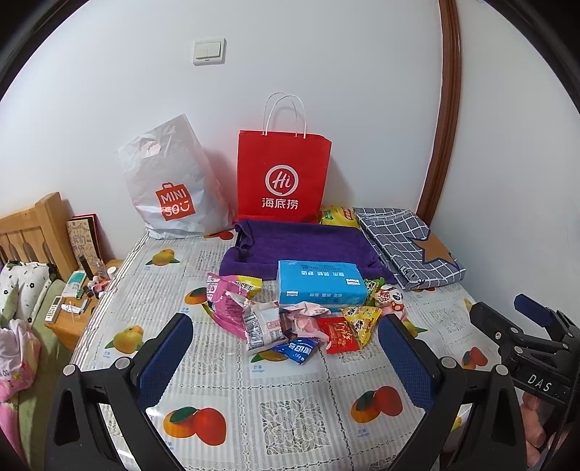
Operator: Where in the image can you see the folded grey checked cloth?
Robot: (405, 238)
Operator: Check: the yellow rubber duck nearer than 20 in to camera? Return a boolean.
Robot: I can't see the yellow rubber duck here.
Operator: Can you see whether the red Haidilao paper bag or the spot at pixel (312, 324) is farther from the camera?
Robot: The red Haidilao paper bag, by depth.
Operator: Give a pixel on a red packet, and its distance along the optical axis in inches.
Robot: (339, 334), 12.7 in
